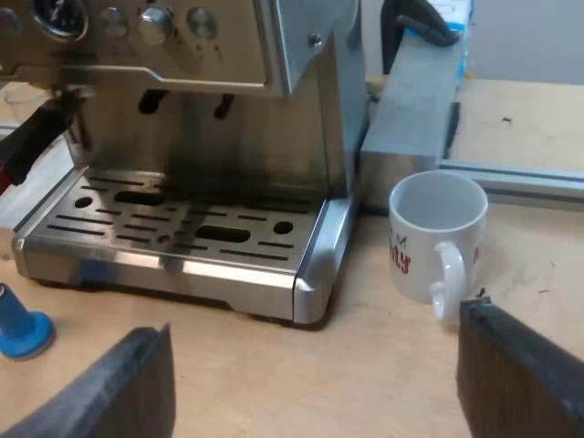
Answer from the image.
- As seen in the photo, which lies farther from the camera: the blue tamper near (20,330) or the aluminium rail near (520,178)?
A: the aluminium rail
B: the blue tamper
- A
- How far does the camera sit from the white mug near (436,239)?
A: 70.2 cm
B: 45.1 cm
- B
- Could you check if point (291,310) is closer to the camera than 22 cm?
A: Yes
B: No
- B
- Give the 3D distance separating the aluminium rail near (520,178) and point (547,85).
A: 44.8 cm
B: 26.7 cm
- B
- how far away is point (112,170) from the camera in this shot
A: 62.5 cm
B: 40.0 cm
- A
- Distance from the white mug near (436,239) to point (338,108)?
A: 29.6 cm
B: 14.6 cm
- B
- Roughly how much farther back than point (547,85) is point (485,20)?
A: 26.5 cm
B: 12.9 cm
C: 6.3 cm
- A
